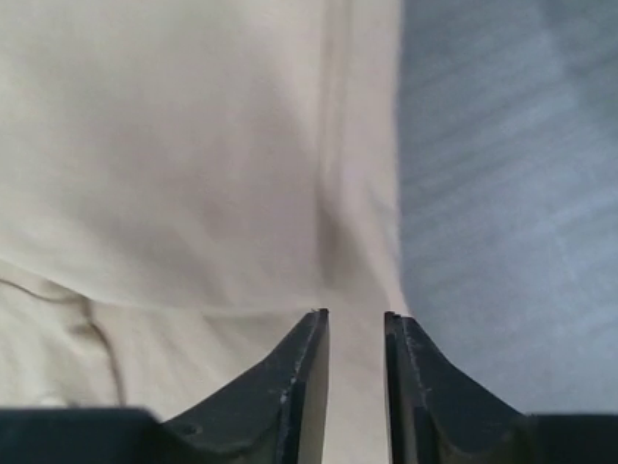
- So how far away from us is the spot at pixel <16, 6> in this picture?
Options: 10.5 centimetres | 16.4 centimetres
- 16.4 centimetres
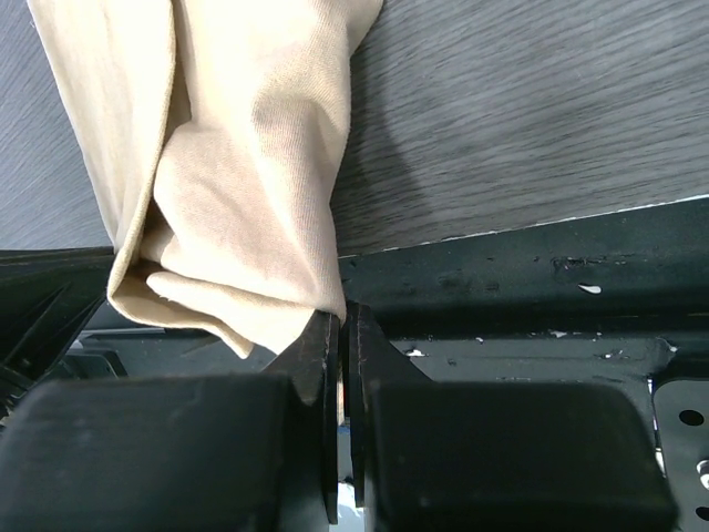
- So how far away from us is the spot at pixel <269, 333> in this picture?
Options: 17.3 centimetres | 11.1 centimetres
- 17.3 centimetres
